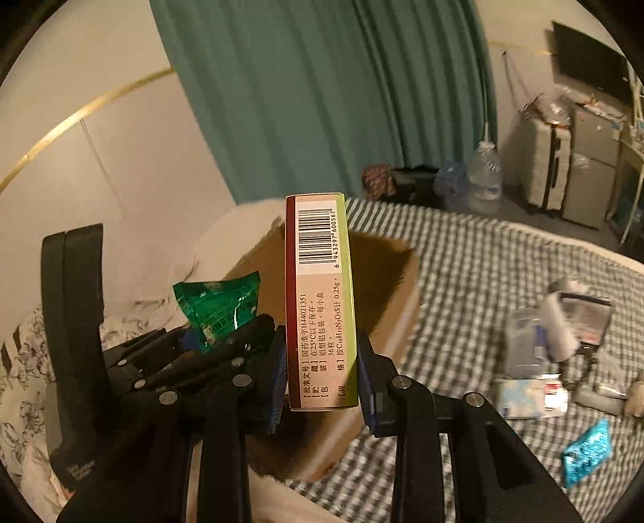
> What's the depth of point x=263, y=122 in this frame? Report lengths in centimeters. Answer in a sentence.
The z-distance from the camera to point x=263, y=122 is 86.0 cm.
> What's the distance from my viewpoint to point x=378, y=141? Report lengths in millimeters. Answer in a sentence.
Point x=378, y=141 sits 1728 mm from the camera.
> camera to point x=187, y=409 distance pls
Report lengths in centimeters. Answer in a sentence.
From the lens, point x=187, y=409 is about 6.2 cm away.
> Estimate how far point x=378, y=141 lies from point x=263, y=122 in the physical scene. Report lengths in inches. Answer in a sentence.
Point x=263, y=122 and point x=378, y=141 sit about 46.3 in from each other.
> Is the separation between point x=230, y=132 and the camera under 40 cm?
Nope.
